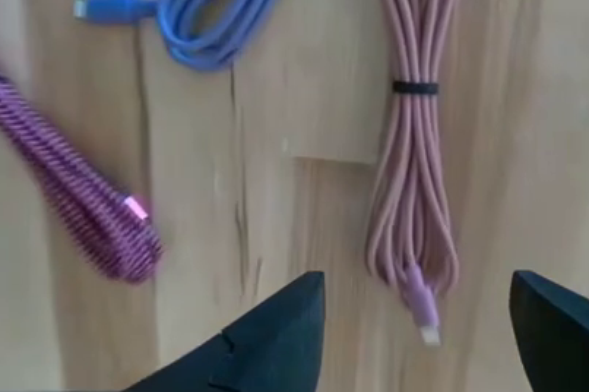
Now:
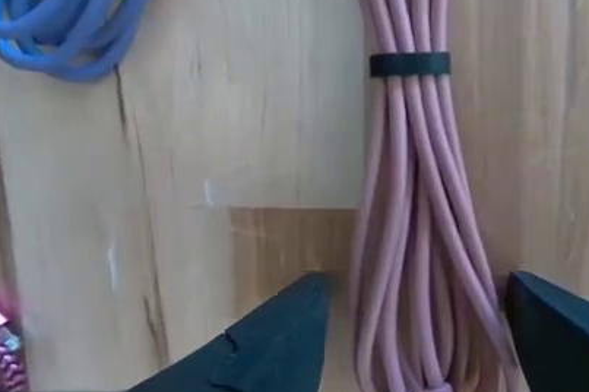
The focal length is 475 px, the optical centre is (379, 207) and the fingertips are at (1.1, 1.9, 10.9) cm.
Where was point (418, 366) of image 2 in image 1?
[401, 256]
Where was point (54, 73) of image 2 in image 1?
[198, 68]
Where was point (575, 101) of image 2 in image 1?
[506, 110]
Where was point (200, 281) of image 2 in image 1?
[273, 200]
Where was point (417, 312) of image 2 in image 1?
[404, 226]
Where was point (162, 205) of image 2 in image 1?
[253, 151]
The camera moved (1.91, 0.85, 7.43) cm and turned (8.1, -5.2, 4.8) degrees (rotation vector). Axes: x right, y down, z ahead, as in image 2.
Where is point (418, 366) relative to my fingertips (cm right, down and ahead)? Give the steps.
Same point in image 1: (401, 256)
Lens distortion: small
Corrected for the turn = (401, 256) rotated by (-8.1, 5.2, -4.8) degrees = (453, 322)
Parallax in y = 322 - 366 = -44 px
Pixels from centre = 322 - 207 = 115 px
Depth = (focal length * move down - pixels from centre * move ahead) / parallax = (475 * 0.85 - 115 * 7.43) / (-44) = (403.75 - 854.45) / (-44) = -450.7 / (-44) = 10.2 cm
Right of the camera = (x - centre x) * depth / focal length = (418 - 379) * 10.2 / 475 = 0.8 cm
Down from the camera = (y - centre y) * depth / focal length = (366 - 207) * 10.2 / 475 = 3.4 cm
From the fingertips = (right, down, depth) - fingertips = (0.8, 3.4, 10.2) - (1.1, 1.9, 10.9) = (-0.3, 1.5, -0.7) cm
Between the fingers? maybe
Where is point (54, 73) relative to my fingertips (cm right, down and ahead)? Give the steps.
Same point in image 1: (198, 68)
Lens distortion: small
Corrected for the turn = (198, 68) rotated by (-8.1, 5.2, -4.8) degrees = (243, 154)
Parallax in x = 243 - 54 = 189 px
Pixels from centre = 243 - 379 = -136 px
Depth = (focal length * move right - pixels from centre * move ahead) / parallax = (475 * 1.91 - (-136) * 7.43) / 189 = (907.25 - (-1010.48)) / 189 = 1917.73 / 189 = 10.1 cm
Right of the camera = (x - centre x) * depth / focal length = (54 - 379) * 10.1 / 475 = -6.9 cm
Down from the camera = (y - centre y) * depth / focal length = (73 - 207) * 10.1 / 475 = -2.8 cm
From the fingertips = (right, down, depth) - fingertips = (-6.9, -2.8, 10.1) - (1.1, 1.9, 10.9) = (-8.0, -4.7, -0.8) cm
Between the fingers? no
